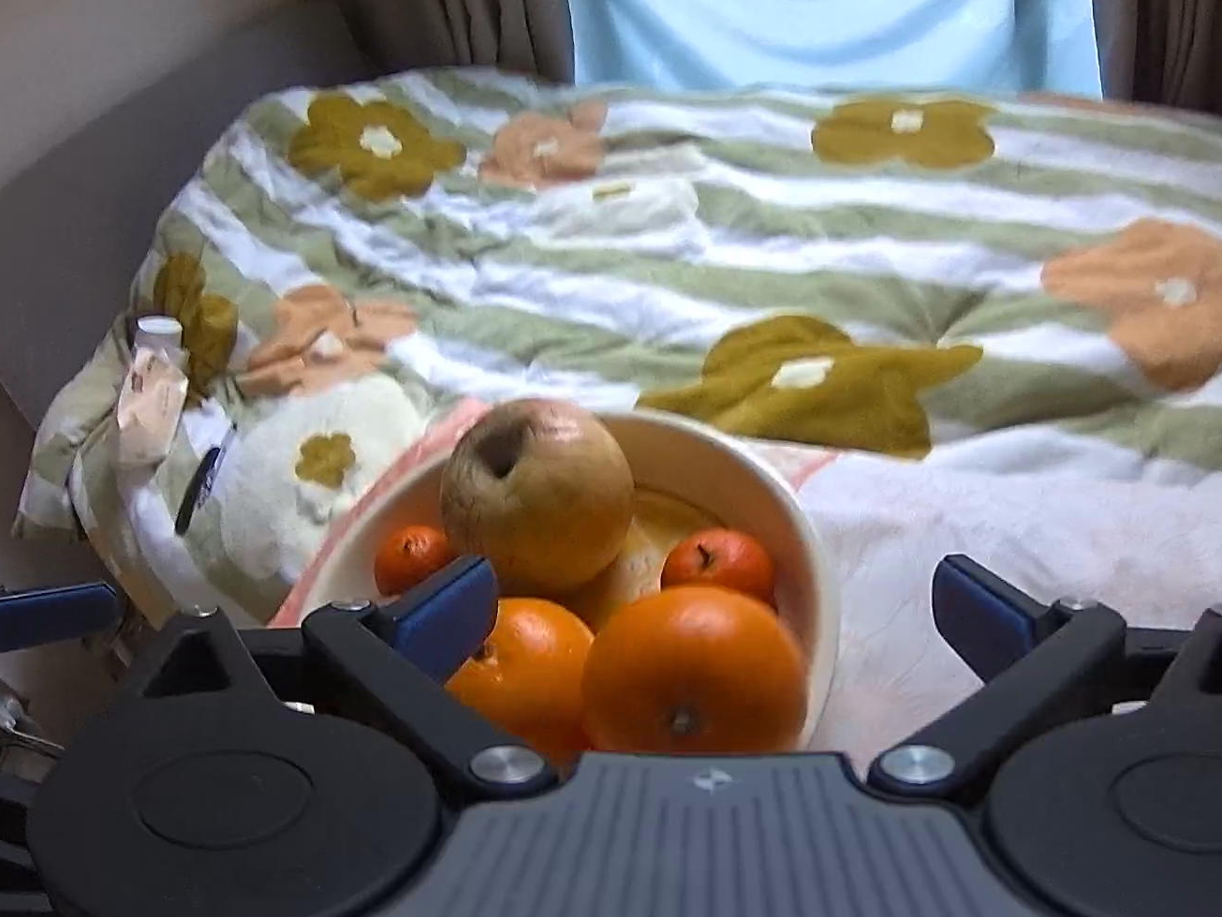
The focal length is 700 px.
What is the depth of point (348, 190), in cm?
97.3
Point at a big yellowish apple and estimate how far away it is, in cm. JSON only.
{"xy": [537, 486], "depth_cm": 22.4}
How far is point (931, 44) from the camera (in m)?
1.25
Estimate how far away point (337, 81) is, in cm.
129.8
